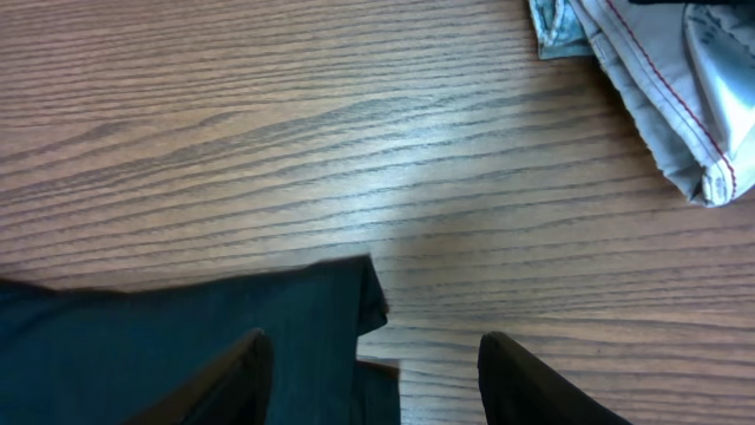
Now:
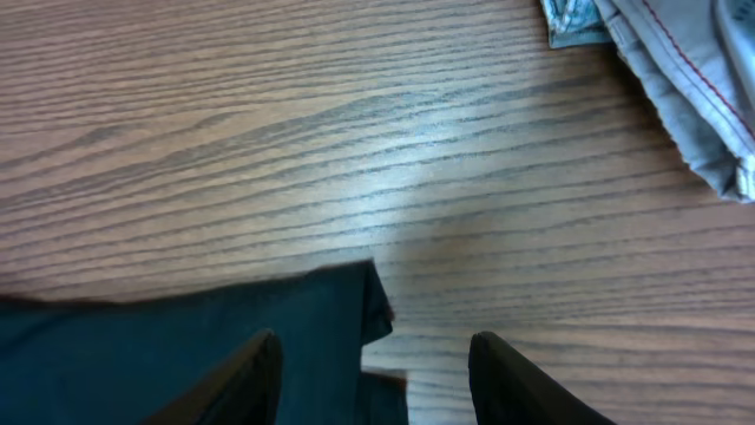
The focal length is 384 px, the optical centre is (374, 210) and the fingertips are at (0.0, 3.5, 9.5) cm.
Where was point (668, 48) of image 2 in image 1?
[643, 66]
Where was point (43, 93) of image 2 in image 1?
[50, 89]
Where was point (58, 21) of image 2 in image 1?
[66, 19]
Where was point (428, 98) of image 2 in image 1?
[424, 103]
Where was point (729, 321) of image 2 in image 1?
[697, 316]
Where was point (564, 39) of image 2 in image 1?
[552, 51]
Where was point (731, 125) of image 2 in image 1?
[698, 137]
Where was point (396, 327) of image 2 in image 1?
[391, 319]
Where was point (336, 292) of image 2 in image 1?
[334, 285]
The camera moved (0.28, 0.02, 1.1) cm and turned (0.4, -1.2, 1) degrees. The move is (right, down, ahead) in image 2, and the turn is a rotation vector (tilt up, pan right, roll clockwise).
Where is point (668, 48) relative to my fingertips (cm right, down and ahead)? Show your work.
Same point in image 1: (643, 66)
Lens distortion: small
Corrected for the turn = (643, 66) rotated by (-0.4, 1.2, -1) degrees = (652, 62)
Disparity in x = 652 - 668 = -16 px
Pixels from centre = 652 - 374 = 278 px
Depth = (focal length · move right - pixels from centre · move ahead) / disparity = (384 · 0.28 - 278 · 1.1) / (-16) = (107.52 - 305.8) / (-16) = -198.28 / (-16) = 12.4 cm
Right of the camera = (x - centre x) · depth / focal length = (668 - 374) · 12.4 / 384 = 9.5 cm
Down from the camera = (y - centre y) · depth / focal length = (48 - 210) · 12.4 / 384 = -5.2 cm
Offset = (right, down, depth) - fingertips = (9.5, -5.2, 12.4) - (0.0, 3.5, 9.5) = (9.5, -8.7, 2.9) cm
Would closing now pinch that exact spot? no
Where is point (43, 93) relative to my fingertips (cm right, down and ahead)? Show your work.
Same point in image 1: (50, 89)
Lens distortion: small
Corrected for the turn = (50, 89) rotated by (-0.4, 1.2, -1) degrees = (62, 99)
Disparity in x = 62 - 43 = 19 px
Pixels from centre = 62 - 374 = -312 px
Depth = (focal length · move right - pixels from centre · move ahead) / disparity = (384 · 0.28 - (-312) · 1.1) / 19 = (107.52 - (-343.2)) / 19 = 450.72 / 19 = 23.7 cm
Right of the camera ≈ -20.7 cm
Down from the camera ≈ -7.3 cm
Offset = (right, down, depth) - fingertips = (-20.7, -7.3, 23.7) - (0.0, 3.5, 9.5) = (-20.7, -10.8, 14.2) cm
Would closing now pinch that exact spot? no
